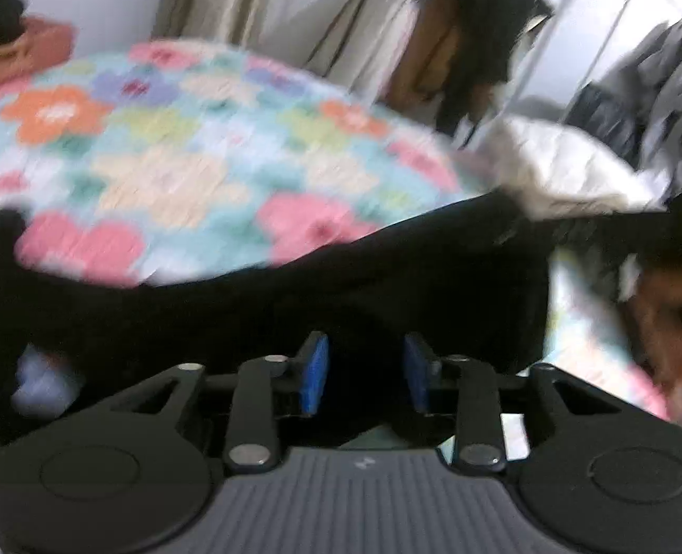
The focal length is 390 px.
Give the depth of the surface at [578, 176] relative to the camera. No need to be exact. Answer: About 65 cm.
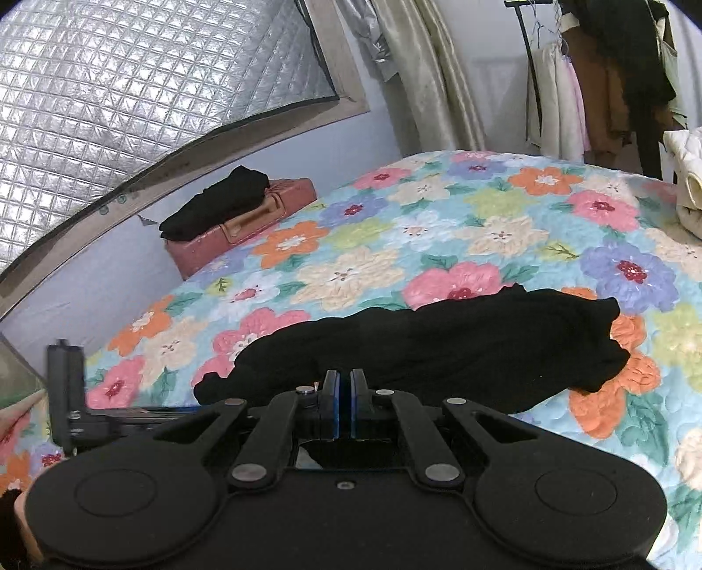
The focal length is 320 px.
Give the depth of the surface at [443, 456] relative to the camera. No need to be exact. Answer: About 6 cm.
